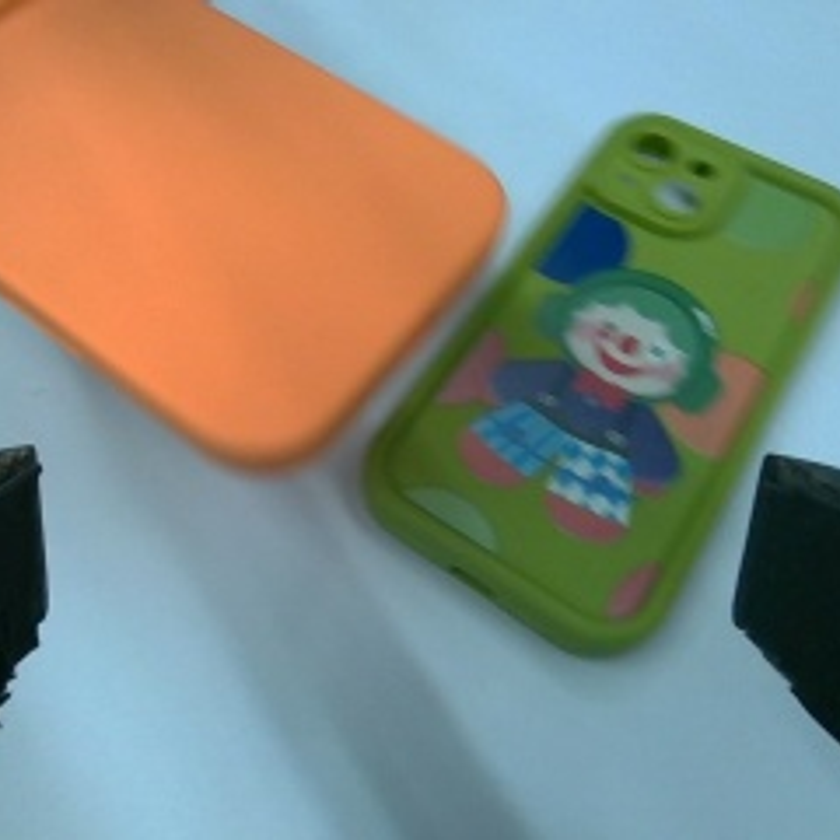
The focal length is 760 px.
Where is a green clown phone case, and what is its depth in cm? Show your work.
Pixel: (558, 453)
Opposite edges: (485, 303), (747, 444)
Span in pixels = sqrt((747 - 485)^2 + (444 - 303)^2) = 298 px
Actual span: about 7.1 cm
Distance from the camera = focal length * actual span / span in pixels = 760 * 7.1 / 298 = 18.1 cm
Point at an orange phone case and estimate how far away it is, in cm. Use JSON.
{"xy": [229, 225], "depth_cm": 13.0}
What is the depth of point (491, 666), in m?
0.171
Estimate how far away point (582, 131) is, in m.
0.239
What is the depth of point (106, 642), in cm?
17.9
